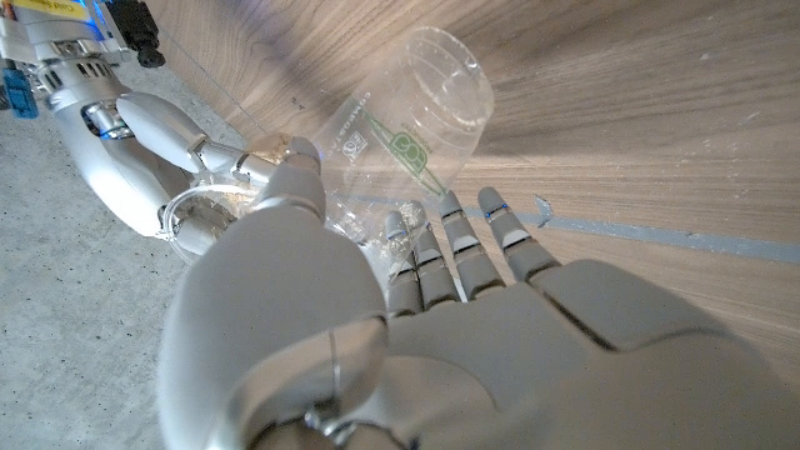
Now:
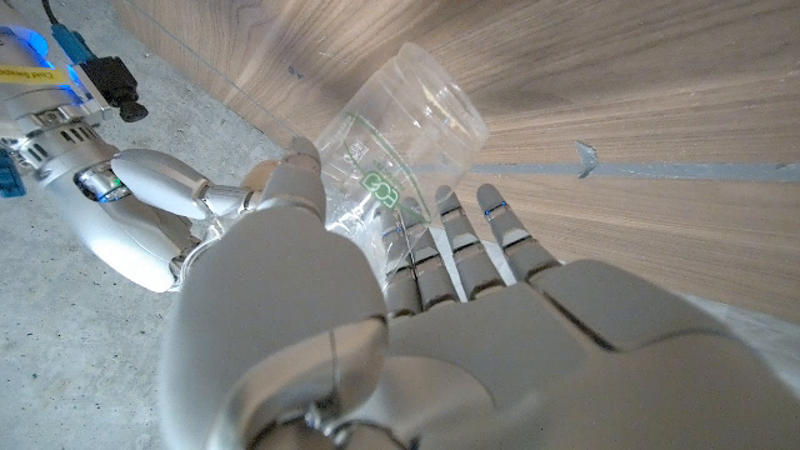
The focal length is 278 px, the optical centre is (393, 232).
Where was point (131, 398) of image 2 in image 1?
[70, 410]
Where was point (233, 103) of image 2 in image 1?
[234, 121]
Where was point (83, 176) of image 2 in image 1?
moved
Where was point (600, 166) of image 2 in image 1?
[554, 219]
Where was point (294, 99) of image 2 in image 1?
[293, 126]
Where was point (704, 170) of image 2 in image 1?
[634, 231]
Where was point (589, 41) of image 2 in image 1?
[538, 115]
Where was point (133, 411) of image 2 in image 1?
[68, 426]
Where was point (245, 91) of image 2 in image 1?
[248, 113]
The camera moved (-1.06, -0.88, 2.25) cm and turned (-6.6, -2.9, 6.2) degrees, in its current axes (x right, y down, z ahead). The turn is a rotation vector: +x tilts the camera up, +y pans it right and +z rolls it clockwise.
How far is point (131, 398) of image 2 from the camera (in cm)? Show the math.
Match in image 1: (70, 410)
Lens distortion: small, but non-square pixels can throw off triangulation
Estimated depth ~ 76.2 cm
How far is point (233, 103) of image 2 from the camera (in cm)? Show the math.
Match in image 1: (234, 121)
Lens distortion: small, but non-square pixels can throw off triangulation
Estimated depth ~ 68.4 cm
